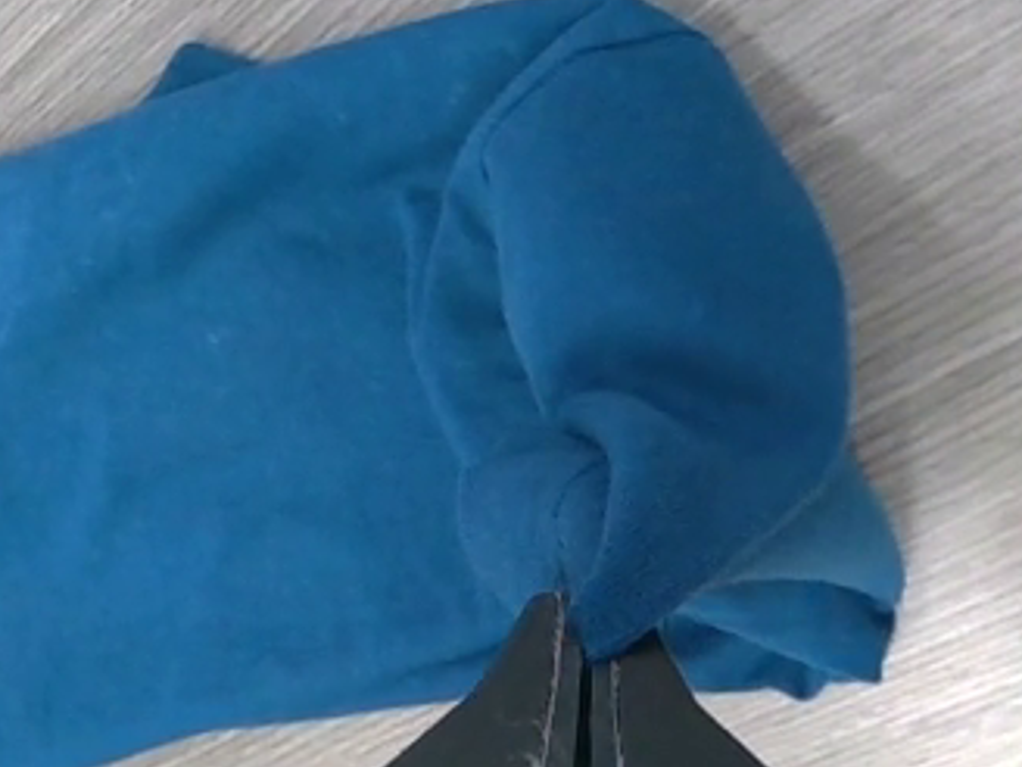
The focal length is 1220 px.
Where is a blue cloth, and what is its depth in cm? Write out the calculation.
Position in the image: (188, 416)
Endpoints: (167, 74), (258, 722)
Size in the image = sqrt((258 - 167)^2 + (722 - 74)^2) = 654 px
Physical size ≈ 16.7 cm
Distance = focal length * physical size / size in the image = 1220 * 16.7 / 654 = 31.2 cm
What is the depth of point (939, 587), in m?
0.261
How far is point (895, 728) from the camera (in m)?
0.272
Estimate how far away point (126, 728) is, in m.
0.345
